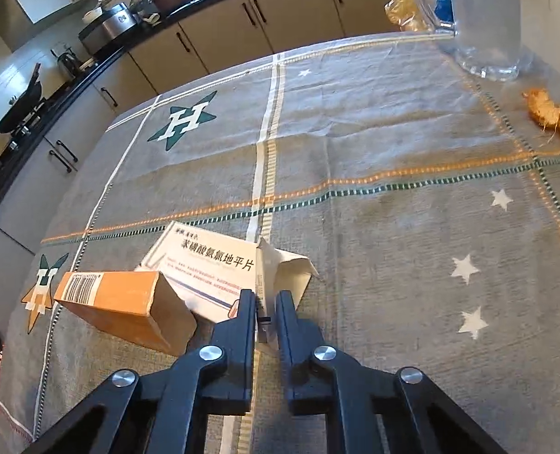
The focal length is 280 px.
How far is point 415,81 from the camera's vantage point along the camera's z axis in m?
0.221

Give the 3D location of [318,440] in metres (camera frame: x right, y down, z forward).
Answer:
(0.020, 0.101, 0.103)

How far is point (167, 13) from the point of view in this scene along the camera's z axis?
48.69 inches

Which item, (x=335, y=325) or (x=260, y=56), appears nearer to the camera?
(x=335, y=325)

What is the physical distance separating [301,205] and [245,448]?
150 millimetres

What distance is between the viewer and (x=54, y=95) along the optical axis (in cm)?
110.9

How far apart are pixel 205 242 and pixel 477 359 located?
170 mm

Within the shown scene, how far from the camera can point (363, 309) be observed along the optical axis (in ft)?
0.440

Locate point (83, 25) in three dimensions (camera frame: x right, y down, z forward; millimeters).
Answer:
(-1410, -1489, 1262)

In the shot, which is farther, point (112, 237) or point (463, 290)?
point (112, 237)

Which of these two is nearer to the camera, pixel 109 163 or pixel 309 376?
pixel 309 376

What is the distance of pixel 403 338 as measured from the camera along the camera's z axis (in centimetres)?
11.9

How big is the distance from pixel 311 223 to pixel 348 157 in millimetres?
60

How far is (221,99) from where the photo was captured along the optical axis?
31.6 cm

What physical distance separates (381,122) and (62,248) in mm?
361

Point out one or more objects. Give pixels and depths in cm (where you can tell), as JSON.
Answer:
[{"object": "white printed carton", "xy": [216, 270], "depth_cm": 15.8}, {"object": "orange peel scrap", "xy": [557, 121]}]

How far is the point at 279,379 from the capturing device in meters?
0.126

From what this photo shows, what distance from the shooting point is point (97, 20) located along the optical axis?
945mm
